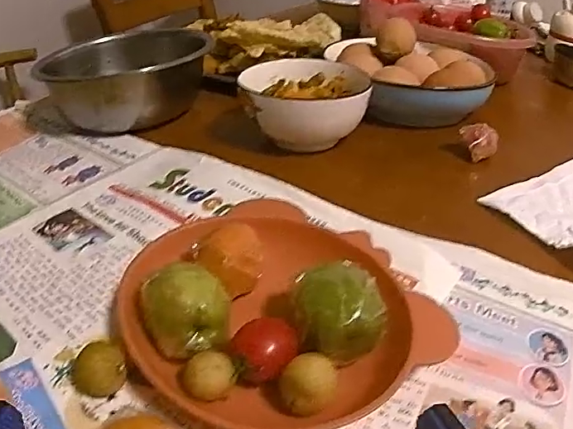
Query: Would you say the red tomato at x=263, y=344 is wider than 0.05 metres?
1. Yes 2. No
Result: 2. No
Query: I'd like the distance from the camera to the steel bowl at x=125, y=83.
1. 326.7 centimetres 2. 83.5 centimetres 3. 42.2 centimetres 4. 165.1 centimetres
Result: 3. 42.2 centimetres
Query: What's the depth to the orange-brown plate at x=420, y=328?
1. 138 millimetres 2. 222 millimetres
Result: 2. 222 millimetres
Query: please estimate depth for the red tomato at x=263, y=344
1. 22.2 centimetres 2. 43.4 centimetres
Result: 1. 22.2 centimetres
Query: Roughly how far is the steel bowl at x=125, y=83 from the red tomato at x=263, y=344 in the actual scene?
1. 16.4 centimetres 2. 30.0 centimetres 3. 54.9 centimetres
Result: 2. 30.0 centimetres
